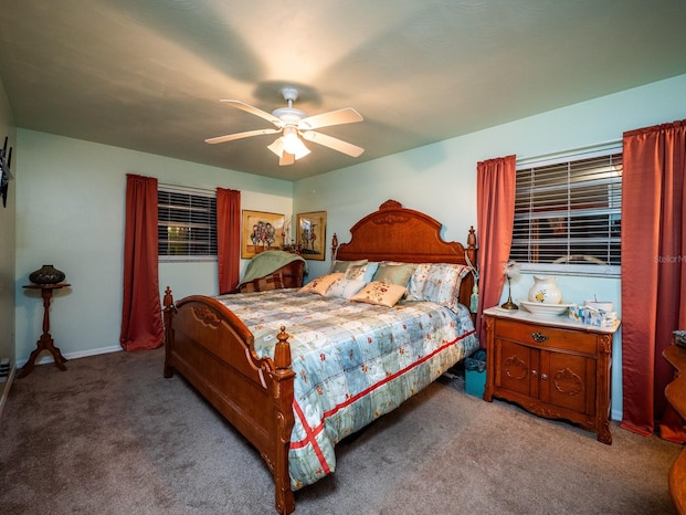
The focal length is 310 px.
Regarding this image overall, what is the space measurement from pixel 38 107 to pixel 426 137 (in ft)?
12.0

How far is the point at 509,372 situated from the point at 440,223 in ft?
5.39

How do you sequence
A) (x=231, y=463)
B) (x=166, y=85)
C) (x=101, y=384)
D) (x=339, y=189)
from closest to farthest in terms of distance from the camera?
(x=231, y=463) → (x=166, y=85) → (x=101, y=384) → (x=339, y=189)

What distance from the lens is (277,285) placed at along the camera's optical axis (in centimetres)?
453

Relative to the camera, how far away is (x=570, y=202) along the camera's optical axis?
270cm

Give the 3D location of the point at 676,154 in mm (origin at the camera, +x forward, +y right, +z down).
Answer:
(2095, 2268, -701)

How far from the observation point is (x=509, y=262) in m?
2.82

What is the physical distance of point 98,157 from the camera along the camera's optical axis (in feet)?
11.9

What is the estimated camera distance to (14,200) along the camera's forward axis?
10.1ft

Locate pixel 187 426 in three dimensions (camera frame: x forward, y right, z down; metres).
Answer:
(2.23, -1.13, 1.23)

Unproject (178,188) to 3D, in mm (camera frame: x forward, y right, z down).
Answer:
(4228, -2258, -948)

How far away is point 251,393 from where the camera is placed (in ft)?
5.84

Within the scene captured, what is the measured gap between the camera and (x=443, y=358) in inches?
102

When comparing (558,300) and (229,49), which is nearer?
(229,49)

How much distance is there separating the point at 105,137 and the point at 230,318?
2.99m

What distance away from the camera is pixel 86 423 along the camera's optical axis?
2.24 meters

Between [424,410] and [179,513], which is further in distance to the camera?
[424,410]

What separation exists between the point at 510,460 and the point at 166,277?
4.22 metres

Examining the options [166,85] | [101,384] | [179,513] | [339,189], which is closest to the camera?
[179,513]

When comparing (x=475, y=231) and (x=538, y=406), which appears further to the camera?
(x=475, y=231)

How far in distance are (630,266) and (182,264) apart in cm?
481

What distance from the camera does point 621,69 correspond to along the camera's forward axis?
2.09m

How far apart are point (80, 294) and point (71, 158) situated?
155 cm
